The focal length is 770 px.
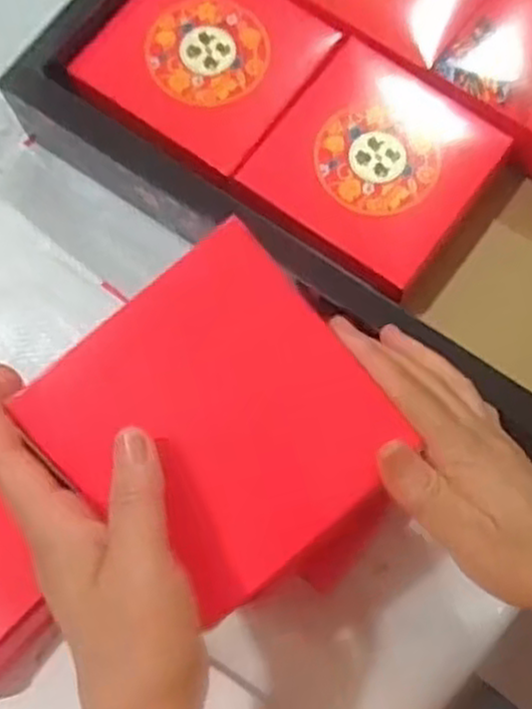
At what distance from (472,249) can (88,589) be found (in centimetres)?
35.5

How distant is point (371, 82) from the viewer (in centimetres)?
52.6

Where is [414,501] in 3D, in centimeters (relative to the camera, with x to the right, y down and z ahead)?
(6.5, 6.5, 32.4)

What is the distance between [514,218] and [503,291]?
54 millimetres

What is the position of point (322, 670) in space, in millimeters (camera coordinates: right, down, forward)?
(34, 188, 428)

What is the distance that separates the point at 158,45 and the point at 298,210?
14.5 cm

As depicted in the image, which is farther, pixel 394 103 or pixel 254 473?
pixel 394 103

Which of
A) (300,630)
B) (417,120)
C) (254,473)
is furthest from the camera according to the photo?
(417,120)

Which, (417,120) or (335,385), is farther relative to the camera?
(417,120)

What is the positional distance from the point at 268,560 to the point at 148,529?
0.202 ft

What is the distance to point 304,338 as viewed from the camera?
0.347m

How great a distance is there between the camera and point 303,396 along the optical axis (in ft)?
1.131

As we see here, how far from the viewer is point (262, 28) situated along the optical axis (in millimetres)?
543

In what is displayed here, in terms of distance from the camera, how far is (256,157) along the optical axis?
512mm

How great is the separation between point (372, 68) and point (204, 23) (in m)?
0.113

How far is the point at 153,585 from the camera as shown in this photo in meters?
0.287

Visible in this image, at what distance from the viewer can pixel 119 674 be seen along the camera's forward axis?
27.7cm

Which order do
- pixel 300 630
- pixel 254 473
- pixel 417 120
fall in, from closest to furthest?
pixel 254 473 → pixel 300 630 → pixel 417 120

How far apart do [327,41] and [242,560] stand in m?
0.360

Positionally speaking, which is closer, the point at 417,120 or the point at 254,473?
the point at 254,473

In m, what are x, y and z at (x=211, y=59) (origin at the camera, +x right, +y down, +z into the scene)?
(-0.031, -0.182, 0.536)

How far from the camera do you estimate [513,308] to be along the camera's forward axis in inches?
20.24

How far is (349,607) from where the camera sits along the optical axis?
441mm
